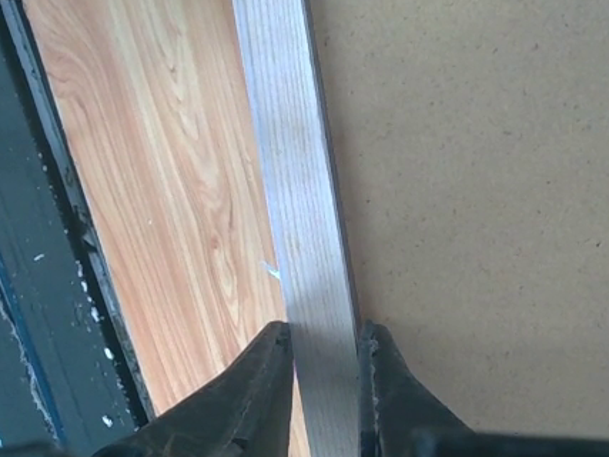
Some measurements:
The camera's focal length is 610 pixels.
Q1. Point [568, 140]: more than 9 cm from the lens or not? Answer in JSON.
A1. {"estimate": true}

Q2. Pick the farther one: point [608, 146] or point [153, 14]. Answer in JSON.
A2. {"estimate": "point [153, 14]"}

Q3. please estimate depth for point [321, 233]
In cm, please. Answer in JSON.
A3. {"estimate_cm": 14}

